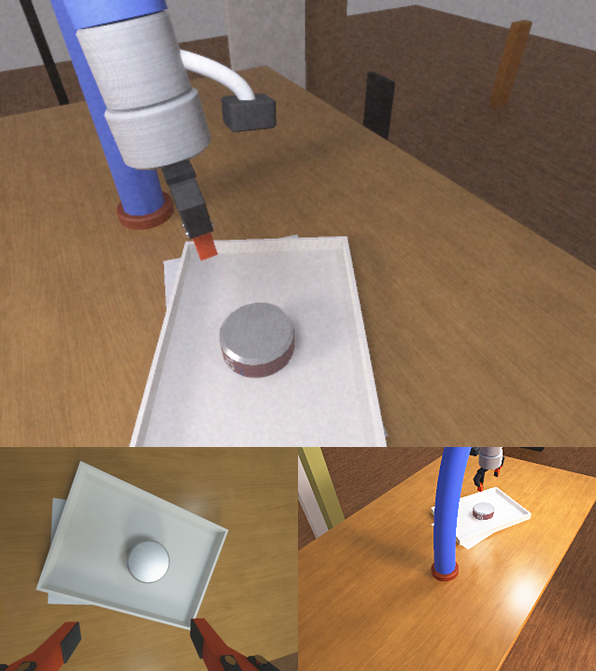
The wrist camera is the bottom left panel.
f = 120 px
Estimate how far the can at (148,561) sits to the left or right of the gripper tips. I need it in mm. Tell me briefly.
Measured left/right from the fingertips, the can at (148,561) sits 12 mm right.
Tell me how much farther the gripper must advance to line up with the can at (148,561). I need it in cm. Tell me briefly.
Along the tool axis, the can at (148,561) sits beyond the tool tip by 14.0 cm.
